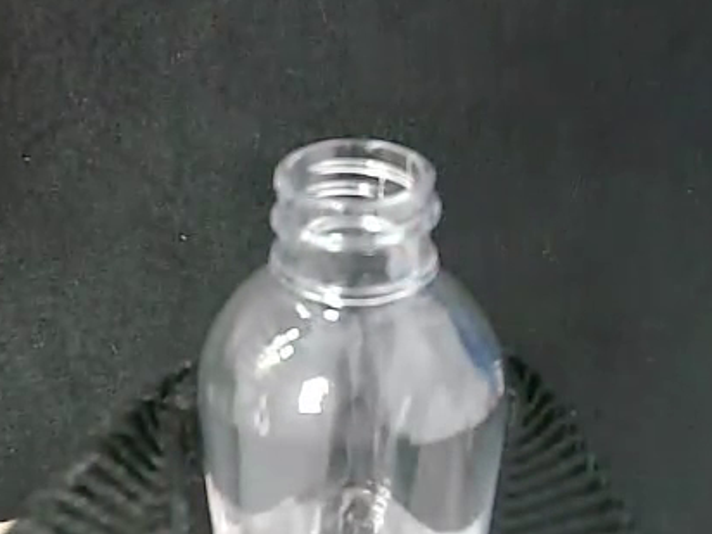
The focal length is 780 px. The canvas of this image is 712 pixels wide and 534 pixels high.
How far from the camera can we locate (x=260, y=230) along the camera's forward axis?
0.756ft

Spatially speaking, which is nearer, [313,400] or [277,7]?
[313,400]

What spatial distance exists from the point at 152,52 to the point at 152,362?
0.089m

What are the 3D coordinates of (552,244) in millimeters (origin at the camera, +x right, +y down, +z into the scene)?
(60, -7, 240)

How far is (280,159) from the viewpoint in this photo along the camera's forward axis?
227 millimetres

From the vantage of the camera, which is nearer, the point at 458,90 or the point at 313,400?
the point at 313,400

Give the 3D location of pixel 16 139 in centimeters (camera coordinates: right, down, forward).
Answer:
(-9.4, -3.5, 21.9)

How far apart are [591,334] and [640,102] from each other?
7.2cm

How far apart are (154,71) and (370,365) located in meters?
0.143

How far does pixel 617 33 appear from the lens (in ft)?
0.750

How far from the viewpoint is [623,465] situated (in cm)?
25.9

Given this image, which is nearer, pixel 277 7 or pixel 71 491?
pixel 71 491

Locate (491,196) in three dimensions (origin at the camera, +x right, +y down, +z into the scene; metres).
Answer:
(0.041, -0.021, 0.235)

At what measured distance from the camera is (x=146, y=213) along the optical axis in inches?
8.90

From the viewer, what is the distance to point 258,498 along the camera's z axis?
4.41 inches

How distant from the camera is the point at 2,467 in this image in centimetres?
23.7

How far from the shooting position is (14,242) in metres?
0.224

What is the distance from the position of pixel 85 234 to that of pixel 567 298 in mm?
146

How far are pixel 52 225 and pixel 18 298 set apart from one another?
0.024 metres

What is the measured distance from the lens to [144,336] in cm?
23.3

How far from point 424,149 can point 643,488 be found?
0.444 ft
